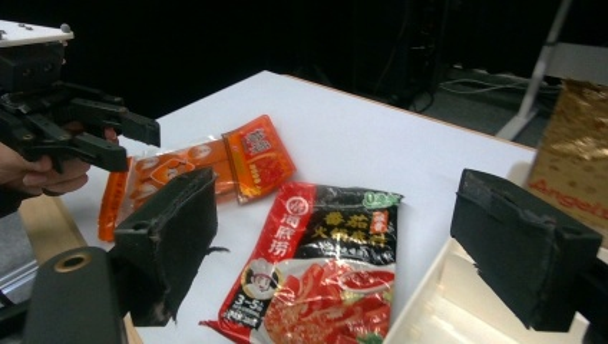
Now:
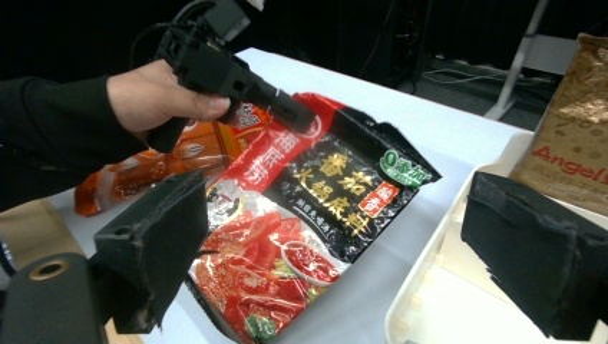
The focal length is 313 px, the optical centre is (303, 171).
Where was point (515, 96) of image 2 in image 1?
[538, 105]
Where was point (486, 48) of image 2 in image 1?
[506, 56]
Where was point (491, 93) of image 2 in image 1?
[512, 103]
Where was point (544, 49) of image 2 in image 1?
[566, 57]
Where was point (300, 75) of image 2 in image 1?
[312, 98]
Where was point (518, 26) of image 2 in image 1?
[539, 34]
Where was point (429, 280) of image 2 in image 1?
[429, 309]
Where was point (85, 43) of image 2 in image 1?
[113, 69]
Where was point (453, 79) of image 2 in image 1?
[472, 89]
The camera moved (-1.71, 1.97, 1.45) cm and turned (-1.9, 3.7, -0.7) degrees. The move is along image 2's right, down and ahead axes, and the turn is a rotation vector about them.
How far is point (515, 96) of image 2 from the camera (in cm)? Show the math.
In image 1: (538, 105)
Lens distortion: small
Corrected for the turn = (538, 105) rotated by (1.9, -3.7, 0.7) degrees = (510, 100)
Parallax in x = 510 − 515 = -5 px, too small to triangulate
Estimated depth ≈ 170.6 cm
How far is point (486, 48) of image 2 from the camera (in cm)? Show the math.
In image 1: (506, 56)
Lens distortion: small
Corrected for the turn = (506, 56) rotated by (1.9, -3.7, 0.7) degrees = (482, 51)
Parallax in x = 482 − 486 = -4 px, too small to triangulate
Estimated depth ≈ 194.1 cm
